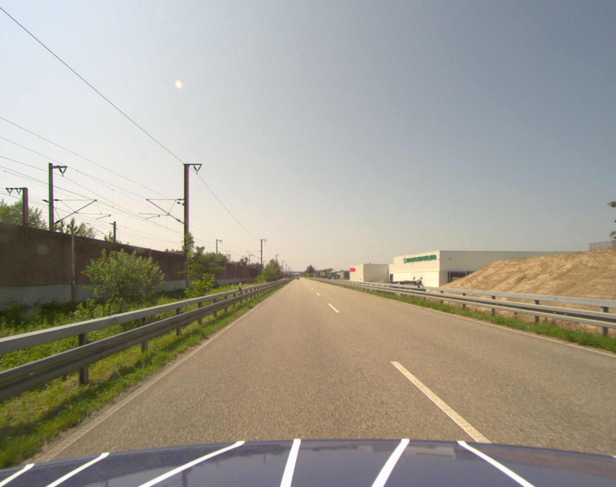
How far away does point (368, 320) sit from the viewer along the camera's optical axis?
1136 centimetres

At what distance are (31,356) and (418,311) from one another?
13178 millimetres

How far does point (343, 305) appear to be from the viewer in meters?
17.1

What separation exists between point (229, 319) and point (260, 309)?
4.31m

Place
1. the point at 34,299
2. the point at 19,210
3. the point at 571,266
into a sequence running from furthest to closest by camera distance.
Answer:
the point at 19,210, the point at 571,266, the point at 34,299

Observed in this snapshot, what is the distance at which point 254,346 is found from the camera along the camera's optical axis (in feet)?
24.4

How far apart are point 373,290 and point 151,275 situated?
2098 centimetres

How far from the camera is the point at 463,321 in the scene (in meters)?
10.7

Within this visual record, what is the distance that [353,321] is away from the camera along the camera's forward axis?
1116 centimetres

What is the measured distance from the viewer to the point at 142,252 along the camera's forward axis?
20396 millimetres

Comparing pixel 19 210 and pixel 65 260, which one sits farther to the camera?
pixel 19 210

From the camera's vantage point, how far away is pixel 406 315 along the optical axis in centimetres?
1249

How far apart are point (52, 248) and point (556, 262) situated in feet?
69.8

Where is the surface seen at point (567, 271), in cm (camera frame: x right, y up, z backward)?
(1022, -117, -1294)

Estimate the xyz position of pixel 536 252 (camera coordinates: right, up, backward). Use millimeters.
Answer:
(46551, -2107, -67084)

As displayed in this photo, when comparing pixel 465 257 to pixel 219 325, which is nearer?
pixel 219 325

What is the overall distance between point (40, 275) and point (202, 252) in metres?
11.2

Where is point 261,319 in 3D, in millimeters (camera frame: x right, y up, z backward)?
(-1837, -3006, -12286)

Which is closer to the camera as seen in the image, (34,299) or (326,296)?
(34,299)

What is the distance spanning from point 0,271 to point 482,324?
1612 centimetres

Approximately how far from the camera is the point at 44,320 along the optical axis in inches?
406

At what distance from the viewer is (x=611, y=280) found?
10703 mm

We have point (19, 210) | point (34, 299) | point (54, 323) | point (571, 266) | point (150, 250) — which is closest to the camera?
point (54, 323)
